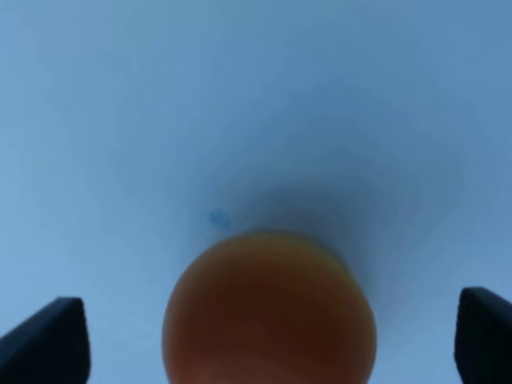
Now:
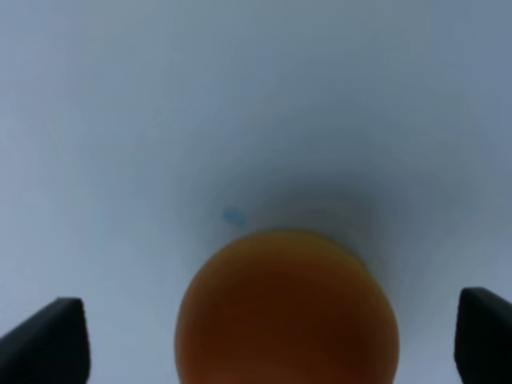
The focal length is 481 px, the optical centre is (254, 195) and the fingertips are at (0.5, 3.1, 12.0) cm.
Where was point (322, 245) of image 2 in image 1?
[303, 247]
